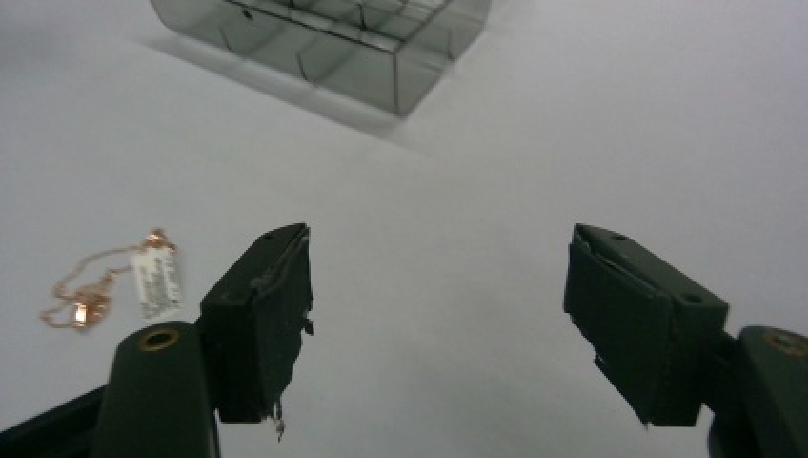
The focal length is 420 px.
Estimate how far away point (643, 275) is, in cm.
7.5
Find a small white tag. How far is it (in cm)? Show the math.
Pixel: (153, 262)
Opposite edges: (138, 287), (177, 280)
Apparent size = sqrt((177 - 138)^2 + (287 - 280)^2) = 40 px
Real size ≈ 1.6 cm
Distance = focal length * real size / apparent size = 420 * 1.6 / 40 = 16.8 cm
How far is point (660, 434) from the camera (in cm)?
13.9
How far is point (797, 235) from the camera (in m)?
0.181
